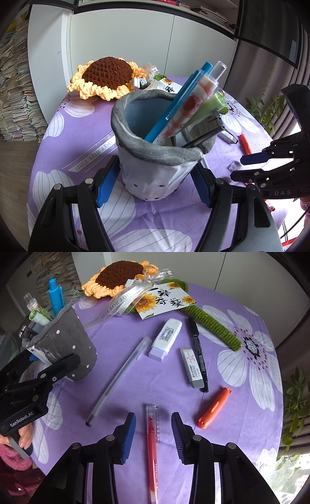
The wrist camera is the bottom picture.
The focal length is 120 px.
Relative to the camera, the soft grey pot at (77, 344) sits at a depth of 10.9 centimeters.
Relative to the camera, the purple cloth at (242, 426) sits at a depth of 12.8 centimeters.
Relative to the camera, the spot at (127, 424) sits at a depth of 10.0 centimeters.
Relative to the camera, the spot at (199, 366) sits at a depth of 15.2 centimeters.
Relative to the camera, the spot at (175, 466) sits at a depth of 11.4 centimeters.
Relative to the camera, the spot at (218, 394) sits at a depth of 14.5 centimeters.
